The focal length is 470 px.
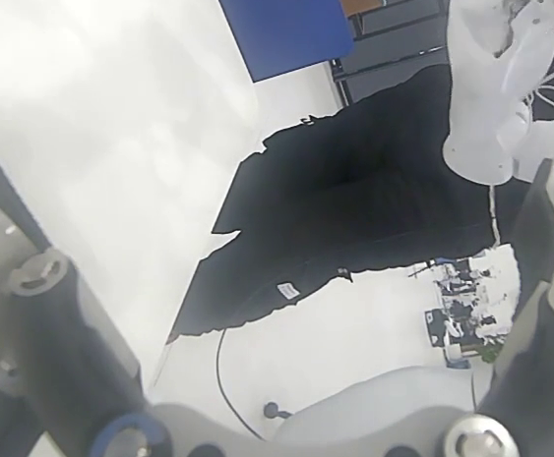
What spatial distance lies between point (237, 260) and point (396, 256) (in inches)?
14.33

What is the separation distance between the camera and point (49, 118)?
1.028ft

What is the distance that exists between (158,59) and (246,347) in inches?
69.92

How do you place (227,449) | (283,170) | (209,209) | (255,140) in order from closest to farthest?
(227,449), (209,209), (255,140), (283,170)

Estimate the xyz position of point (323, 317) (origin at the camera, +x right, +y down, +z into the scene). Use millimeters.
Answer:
(302, 568, 3170)

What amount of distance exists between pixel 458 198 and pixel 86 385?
0.925m

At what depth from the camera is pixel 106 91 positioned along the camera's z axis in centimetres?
37.4

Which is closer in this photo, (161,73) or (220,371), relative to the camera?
(161,73)

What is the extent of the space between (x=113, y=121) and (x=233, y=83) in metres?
0.294

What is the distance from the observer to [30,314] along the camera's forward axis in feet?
0.257

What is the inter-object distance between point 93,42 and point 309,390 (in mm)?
2503

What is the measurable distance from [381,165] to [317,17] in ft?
1.183

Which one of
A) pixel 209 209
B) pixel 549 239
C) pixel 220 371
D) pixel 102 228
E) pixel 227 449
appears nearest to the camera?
pixel 227 449

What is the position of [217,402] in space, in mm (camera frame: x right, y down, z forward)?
(-206, 609, 1804)

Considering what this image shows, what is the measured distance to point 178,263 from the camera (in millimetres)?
437

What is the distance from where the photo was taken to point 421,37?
3969mm

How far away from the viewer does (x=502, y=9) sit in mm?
369

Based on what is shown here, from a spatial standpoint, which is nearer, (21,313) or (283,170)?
(21,313)

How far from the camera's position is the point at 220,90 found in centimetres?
58.8

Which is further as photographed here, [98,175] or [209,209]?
[209,209]

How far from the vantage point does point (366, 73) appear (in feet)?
14.583

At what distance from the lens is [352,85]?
15.266ft

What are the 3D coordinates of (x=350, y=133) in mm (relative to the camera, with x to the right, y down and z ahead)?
(166, -213, 1040)
